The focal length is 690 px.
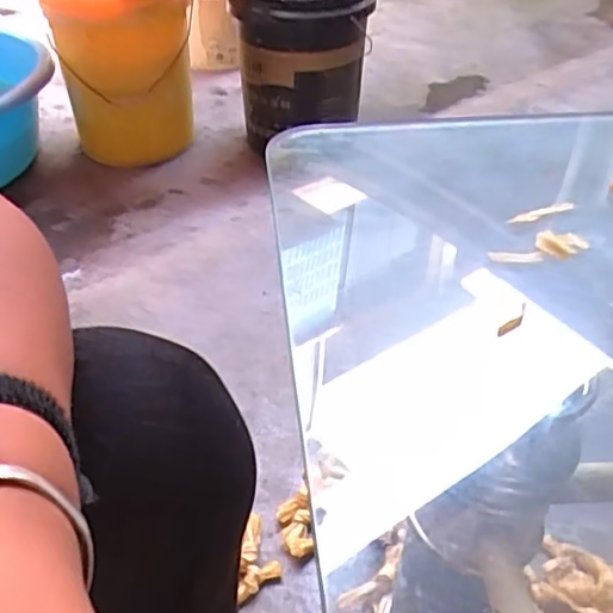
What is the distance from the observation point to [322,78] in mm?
1340

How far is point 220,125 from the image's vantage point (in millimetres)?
1609

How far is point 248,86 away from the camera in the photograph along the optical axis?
1.335 m

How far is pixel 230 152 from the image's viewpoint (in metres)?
1.508

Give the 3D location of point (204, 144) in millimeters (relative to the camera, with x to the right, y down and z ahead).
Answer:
(-235, -371, 1567)

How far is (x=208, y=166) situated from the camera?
1.495m

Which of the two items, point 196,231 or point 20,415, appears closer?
point 20,415

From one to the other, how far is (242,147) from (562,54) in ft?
3.813

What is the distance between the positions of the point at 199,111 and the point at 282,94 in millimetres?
345

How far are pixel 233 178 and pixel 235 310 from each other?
0.473 metres

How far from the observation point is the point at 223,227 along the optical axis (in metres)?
1.207

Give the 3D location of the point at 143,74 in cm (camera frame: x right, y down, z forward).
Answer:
(-29.8, -42.4, 124.2)

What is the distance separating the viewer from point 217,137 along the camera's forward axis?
1.567 m

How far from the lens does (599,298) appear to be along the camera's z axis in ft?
1.217

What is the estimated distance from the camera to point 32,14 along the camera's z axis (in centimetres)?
177.1

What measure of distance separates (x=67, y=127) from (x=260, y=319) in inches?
32.57

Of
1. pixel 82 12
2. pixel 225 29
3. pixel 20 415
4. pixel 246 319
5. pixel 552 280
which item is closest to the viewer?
pixel 20 415

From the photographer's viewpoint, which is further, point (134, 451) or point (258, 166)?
point (258, 166)

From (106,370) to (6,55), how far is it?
1.327 meters

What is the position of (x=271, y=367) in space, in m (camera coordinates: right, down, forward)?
(-0.050, 0.086, 0.969)

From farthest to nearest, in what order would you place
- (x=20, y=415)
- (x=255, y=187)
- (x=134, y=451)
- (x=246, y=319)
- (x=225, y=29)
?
(x=225, y=29) > (x=255, y=187) > (x=246, y=319) > (x=134, y=451) > (x=20, y=415)

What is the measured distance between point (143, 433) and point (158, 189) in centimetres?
116.1

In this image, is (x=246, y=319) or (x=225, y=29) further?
(x=225, y=29)
